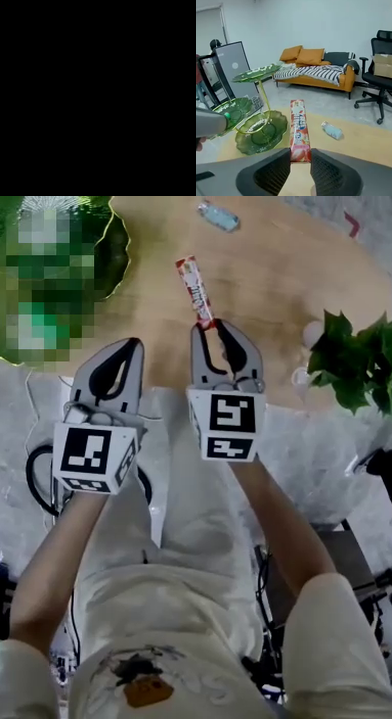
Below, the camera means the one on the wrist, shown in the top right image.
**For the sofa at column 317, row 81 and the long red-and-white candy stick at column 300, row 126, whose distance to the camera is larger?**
the sofa

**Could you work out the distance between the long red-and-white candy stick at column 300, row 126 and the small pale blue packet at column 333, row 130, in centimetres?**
23.8 centimetres

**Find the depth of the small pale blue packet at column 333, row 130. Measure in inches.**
12.6 inches

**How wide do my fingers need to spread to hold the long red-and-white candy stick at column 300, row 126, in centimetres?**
2.4 centimetres

